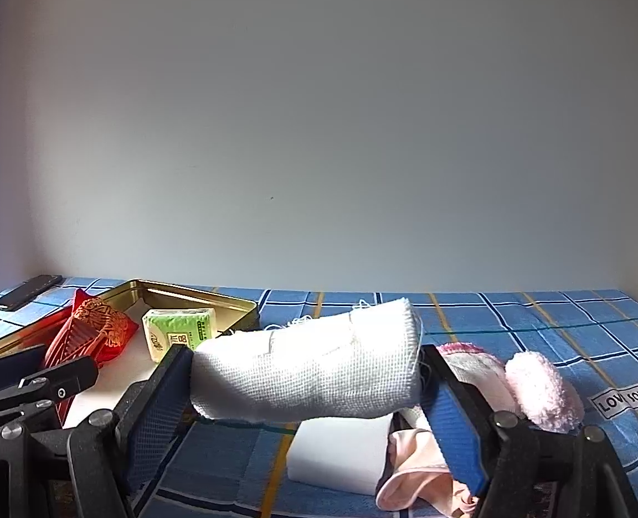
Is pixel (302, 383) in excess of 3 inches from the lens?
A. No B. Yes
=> B
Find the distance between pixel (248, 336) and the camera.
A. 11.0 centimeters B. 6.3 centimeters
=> A
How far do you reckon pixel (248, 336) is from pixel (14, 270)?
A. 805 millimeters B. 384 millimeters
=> A
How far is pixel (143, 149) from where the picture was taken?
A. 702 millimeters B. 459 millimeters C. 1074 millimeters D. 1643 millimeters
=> B
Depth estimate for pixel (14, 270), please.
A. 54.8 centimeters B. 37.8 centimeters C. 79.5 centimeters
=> A
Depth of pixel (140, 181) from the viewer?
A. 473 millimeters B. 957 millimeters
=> A
